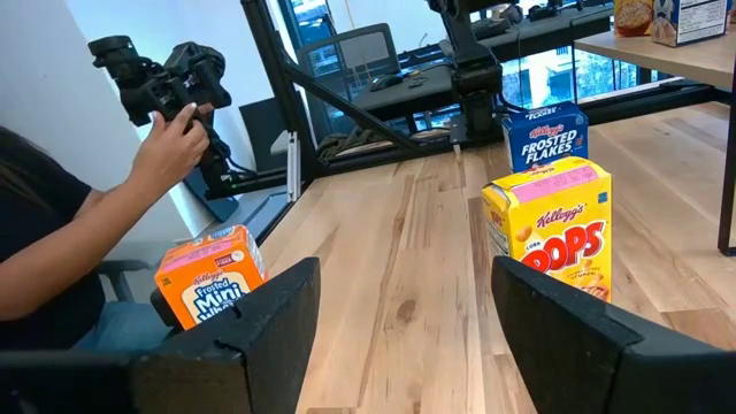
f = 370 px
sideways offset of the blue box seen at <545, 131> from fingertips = Right by 16 centimetres.
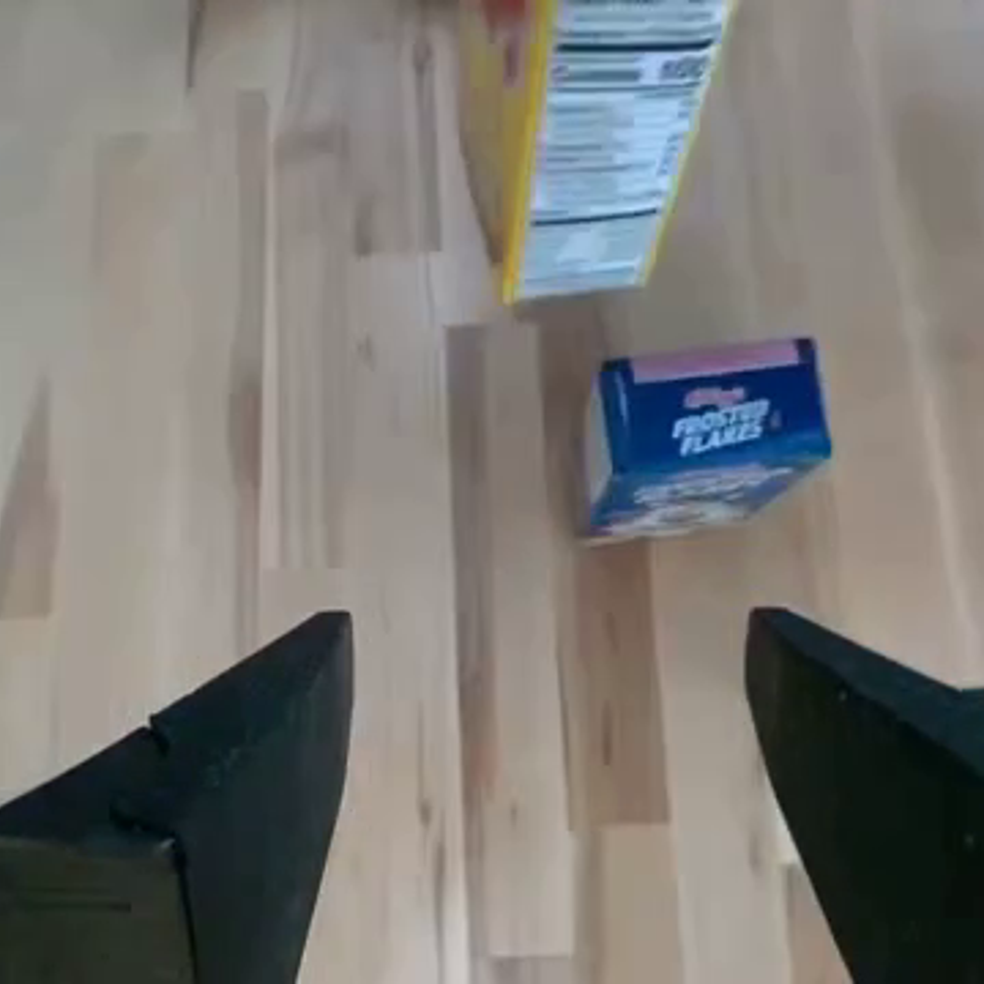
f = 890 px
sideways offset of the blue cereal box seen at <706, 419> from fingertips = Right by 6 centimetres.
